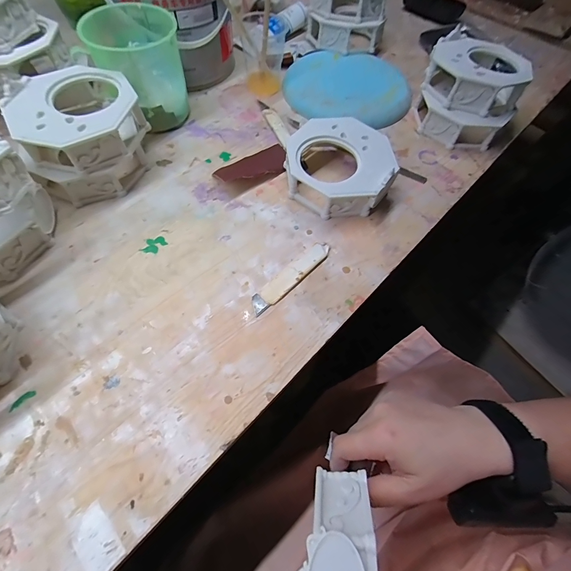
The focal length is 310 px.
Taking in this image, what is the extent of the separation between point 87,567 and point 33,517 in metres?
0.05

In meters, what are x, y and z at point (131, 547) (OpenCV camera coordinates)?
(-0.100, 0.170, 0.203)

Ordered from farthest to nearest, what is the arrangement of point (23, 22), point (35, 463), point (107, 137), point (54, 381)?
1. point (23, 22)
2. point (107, 137)
3. point (54, 381)
4. point (35, 463)

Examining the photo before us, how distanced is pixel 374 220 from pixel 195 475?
29.1cm

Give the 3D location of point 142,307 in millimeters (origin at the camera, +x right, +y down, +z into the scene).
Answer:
(-129, 20, 281)

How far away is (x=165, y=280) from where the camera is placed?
0.30 meters

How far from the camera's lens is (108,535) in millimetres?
205

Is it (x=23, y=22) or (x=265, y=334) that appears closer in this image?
(x=265, y=334)

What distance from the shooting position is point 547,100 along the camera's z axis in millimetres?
481

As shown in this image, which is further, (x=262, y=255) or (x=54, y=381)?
(x=262, y=255)

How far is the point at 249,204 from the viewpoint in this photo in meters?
0.35

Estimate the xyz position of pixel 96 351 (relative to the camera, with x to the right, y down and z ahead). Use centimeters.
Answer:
(-15.7, 5.5, 26.0)

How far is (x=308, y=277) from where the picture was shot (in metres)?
0.31

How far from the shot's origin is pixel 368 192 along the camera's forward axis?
31.8cm

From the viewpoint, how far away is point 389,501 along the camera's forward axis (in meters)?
0.23

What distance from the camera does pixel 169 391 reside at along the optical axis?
248mm

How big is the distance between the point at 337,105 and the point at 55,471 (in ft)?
1.58

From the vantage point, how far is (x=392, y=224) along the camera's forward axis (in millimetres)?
346

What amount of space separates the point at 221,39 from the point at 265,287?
37.2 cm

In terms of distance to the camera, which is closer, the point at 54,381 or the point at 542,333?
the point at 54,381

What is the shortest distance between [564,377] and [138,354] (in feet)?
4.84

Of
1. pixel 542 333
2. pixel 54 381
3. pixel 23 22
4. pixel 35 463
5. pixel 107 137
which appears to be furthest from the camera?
pixel 542 333

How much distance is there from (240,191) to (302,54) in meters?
0.33
